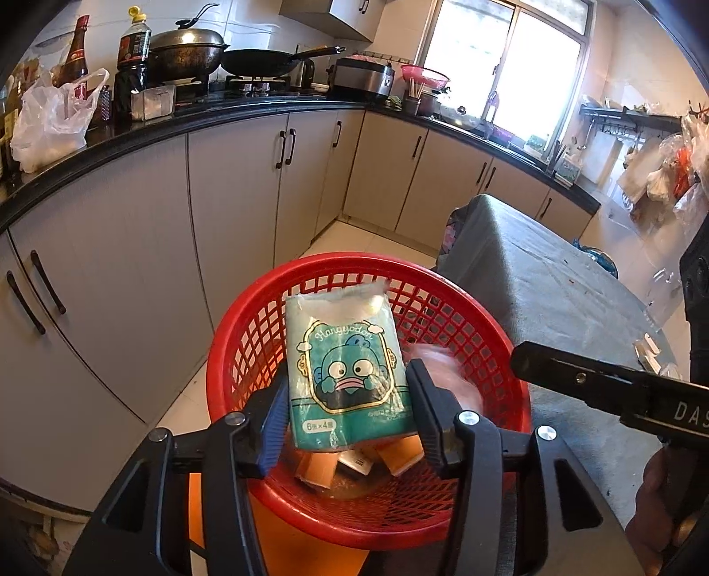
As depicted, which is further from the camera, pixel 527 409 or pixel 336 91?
pixel 336 91

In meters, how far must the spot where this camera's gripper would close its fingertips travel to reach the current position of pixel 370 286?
0.04

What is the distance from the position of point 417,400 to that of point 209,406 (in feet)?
0.31

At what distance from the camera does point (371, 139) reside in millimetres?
1331

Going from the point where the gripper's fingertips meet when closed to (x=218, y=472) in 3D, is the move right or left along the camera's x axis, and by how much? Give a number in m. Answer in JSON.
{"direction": "left", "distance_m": 0.034}

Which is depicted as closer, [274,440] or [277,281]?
[274,440]

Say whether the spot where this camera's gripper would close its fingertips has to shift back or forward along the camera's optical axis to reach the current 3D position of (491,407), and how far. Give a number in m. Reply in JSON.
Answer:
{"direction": "forward", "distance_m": 0.039}

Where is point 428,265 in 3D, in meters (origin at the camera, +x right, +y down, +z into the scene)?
(0.449, -0.173, 1.561)

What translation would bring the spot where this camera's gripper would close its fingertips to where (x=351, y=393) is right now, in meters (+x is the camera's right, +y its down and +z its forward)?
(0.000, 0.004, -0.028)

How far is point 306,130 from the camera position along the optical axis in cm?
82.7

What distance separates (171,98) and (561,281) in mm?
754

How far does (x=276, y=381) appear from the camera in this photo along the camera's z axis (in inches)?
4.06

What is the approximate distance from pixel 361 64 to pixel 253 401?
1585mm

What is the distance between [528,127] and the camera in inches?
53.49

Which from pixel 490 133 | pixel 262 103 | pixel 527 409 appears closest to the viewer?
pixel 527 409

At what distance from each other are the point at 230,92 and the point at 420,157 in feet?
3.37

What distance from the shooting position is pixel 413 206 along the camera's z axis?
1497 millimetres

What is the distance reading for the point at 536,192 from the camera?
115.9 centimetres

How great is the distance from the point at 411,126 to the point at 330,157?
500 mm

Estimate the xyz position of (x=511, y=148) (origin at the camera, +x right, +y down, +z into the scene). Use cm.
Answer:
(108.5, -99.9, 142.9)

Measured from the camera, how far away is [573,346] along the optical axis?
0.699ft

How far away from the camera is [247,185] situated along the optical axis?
2.235ft

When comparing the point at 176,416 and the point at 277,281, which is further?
the point at 176,416

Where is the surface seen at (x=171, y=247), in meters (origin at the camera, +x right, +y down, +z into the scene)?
(-0.404, -0.107, 0.502)

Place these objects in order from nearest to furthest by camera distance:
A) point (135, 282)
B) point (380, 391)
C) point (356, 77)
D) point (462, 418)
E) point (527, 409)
point (462, 418), point (380, 391), point (527, 409), point (135, 282), point (356, 77)

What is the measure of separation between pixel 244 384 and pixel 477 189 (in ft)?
4.91

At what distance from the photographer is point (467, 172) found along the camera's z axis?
1260 mm
